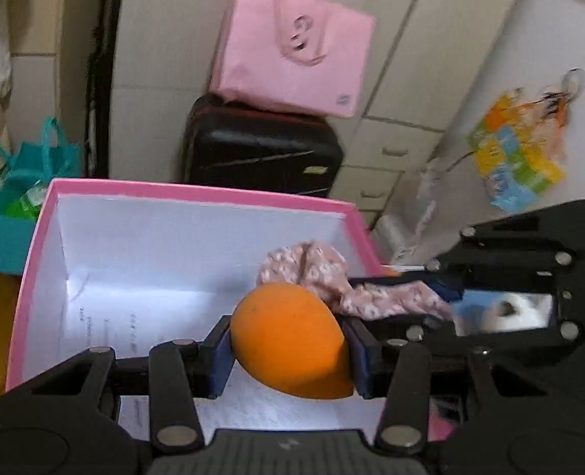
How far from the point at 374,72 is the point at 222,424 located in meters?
0.963

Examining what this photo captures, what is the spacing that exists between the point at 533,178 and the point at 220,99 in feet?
2.509

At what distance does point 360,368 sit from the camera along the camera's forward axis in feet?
0.350

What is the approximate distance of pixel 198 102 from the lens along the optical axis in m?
0.835

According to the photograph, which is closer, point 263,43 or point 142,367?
point 142,367

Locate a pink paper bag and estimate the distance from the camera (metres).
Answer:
[295,54], 0.742 metres

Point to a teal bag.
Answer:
(21, 207)

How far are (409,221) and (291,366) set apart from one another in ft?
4.070

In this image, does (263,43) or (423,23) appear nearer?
(263,43)

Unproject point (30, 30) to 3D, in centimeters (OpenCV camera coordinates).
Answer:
(-65.3, -51.8, 68.4)

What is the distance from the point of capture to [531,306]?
0.326m

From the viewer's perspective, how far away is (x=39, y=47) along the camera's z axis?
2.384 feet

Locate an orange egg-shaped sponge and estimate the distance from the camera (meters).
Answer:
(290, 348), 0.118 meters

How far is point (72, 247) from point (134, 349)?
84mm

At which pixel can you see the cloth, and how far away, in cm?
[318,268], 16.3 cm

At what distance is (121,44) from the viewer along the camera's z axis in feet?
2.345

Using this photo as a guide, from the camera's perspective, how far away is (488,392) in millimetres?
68

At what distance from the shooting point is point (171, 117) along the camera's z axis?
89.5 cm

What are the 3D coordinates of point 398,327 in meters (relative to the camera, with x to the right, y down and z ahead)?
(0.041, 0.034, 0.139)

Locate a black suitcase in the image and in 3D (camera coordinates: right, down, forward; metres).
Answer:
(262,146), at (-0.062, -0.190, 0.777)

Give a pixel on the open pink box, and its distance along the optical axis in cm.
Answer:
[200,189], 22.8 cm

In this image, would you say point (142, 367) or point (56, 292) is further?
point (56, 292)

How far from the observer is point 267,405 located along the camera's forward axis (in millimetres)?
249
